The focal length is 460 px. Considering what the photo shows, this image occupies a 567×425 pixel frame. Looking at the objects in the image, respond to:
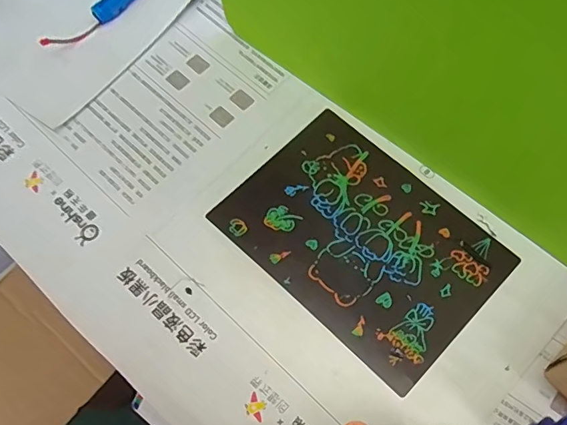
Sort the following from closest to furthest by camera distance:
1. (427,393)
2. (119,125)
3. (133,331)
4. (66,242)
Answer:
(427,393), (133,331), (66,242), (119,125)

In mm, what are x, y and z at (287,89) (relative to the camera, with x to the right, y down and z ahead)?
(7, -109, 438)

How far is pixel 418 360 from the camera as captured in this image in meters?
0.321

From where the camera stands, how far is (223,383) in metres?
0.334

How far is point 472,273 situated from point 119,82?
35.1cm

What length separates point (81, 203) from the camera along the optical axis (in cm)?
41.0

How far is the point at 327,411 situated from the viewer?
31.6 centimetres

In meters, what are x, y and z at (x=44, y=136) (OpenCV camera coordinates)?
(-0.200, -0.061, 0.443)

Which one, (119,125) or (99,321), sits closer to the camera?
(99,321)

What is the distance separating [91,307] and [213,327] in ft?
0.304

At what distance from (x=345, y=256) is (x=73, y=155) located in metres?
0.245

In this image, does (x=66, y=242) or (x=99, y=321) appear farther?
(x=66, y=242)

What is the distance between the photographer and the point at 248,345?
34.3 cm

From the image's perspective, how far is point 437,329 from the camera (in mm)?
330

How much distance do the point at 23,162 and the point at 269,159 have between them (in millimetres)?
203

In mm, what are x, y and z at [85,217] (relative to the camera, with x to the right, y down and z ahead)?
(-157, 7, 404)

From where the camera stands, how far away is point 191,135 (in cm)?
42.9

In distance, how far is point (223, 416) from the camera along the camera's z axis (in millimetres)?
326

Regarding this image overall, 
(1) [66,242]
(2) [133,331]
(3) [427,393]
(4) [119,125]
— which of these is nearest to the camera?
(3) [427,393]

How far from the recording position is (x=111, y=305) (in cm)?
36.8

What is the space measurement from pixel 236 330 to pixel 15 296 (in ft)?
0.966

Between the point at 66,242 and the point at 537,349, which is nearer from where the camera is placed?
the point at 537,349

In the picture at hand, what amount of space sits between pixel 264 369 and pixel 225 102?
0.237 meters
